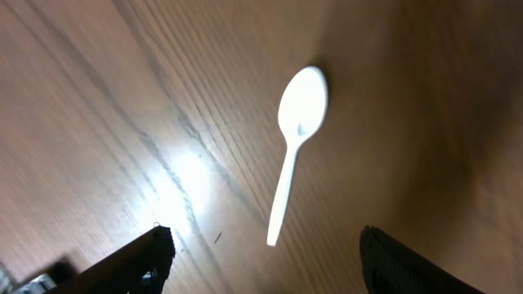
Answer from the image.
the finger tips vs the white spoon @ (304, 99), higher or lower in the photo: lower
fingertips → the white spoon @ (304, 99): 14.7 cm
